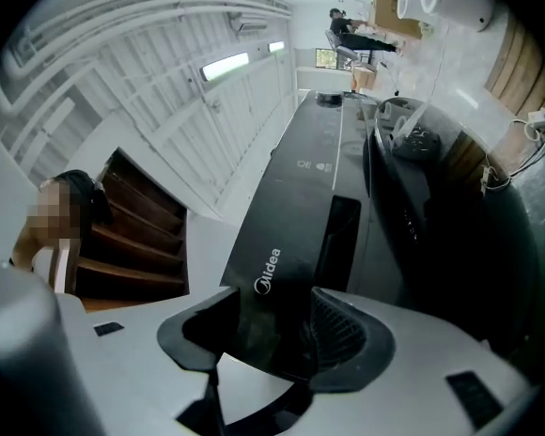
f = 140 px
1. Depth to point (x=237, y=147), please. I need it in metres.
2.98
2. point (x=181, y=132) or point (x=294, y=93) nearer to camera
point (x=181, y=132)
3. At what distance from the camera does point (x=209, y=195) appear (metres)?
2.58
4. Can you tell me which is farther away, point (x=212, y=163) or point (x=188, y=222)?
point (x=212, y=163)
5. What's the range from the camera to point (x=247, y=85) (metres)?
2.46
